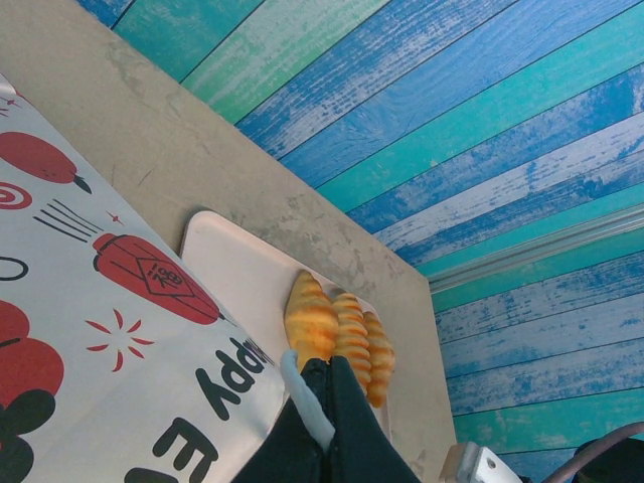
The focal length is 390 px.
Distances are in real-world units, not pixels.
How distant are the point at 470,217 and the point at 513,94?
0.962ft

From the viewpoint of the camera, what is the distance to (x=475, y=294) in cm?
93.9

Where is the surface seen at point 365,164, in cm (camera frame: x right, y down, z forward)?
(7.1, -13.2, 66.9)

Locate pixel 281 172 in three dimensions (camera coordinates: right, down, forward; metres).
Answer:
(-0.067, -0.109, 0.616)

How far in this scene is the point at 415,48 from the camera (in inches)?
19.85

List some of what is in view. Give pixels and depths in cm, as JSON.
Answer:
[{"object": "fake bread", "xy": [340, 337], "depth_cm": 52.7}]

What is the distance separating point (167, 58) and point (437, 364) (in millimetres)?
736

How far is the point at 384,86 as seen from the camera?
21.58 inches

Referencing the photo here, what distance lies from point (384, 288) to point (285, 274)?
29.1 cm

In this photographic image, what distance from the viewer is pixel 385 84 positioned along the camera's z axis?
1.789 ft

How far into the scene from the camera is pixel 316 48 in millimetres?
498

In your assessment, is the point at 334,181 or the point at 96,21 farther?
the point at 334,181

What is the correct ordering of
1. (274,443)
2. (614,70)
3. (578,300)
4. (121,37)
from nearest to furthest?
(274,443) < (121,37) < (614,70) < (578,300)

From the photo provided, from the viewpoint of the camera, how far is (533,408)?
75.8 cm

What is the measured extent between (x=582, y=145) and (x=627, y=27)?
19.9 cm

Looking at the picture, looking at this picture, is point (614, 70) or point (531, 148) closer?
point (614, 70)

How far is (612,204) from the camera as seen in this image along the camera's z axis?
2.549ft

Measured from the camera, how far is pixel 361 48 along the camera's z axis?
1.643ft
